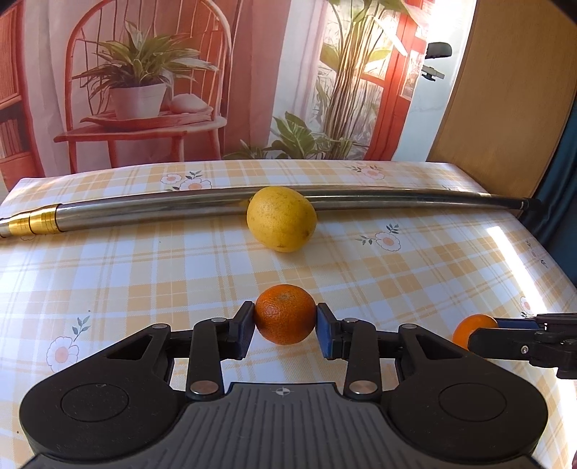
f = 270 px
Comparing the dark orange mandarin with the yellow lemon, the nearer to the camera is the dark orange mandarin.
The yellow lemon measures sixty-one millimetres across.
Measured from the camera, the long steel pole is two hundred thirty-six millimetres away.
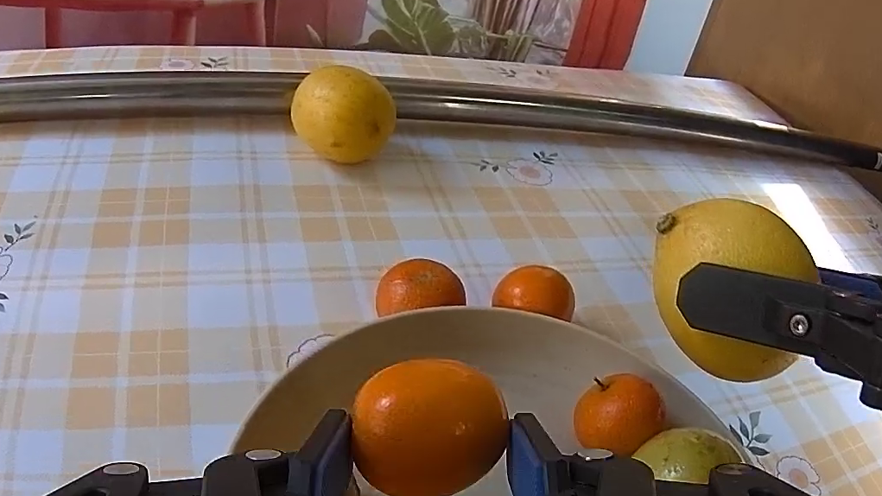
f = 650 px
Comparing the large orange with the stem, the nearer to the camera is the large orange.
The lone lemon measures sixty millimetres across.
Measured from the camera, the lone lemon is three hundred thirty-seven millimetres away.
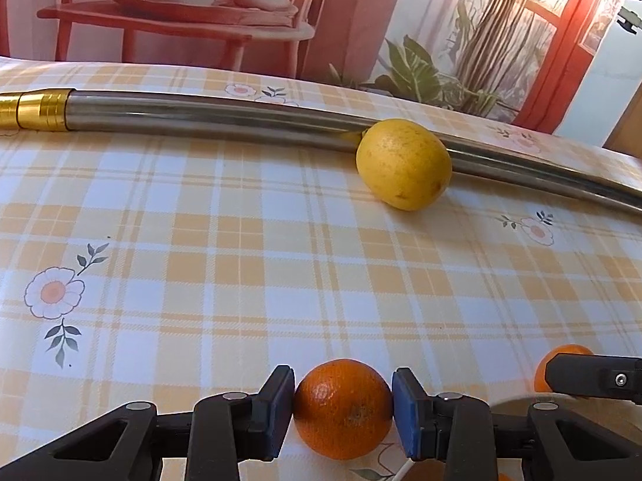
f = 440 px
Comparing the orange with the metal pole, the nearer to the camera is the orange.
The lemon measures sixty millimetres across.
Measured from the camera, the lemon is two hundred forty-six millimetres away.
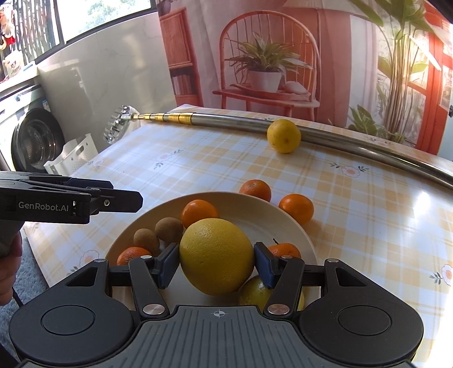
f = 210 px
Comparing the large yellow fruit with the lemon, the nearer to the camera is the large yellow fruit.
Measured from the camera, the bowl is one hundred eighty-seven millimetres away.
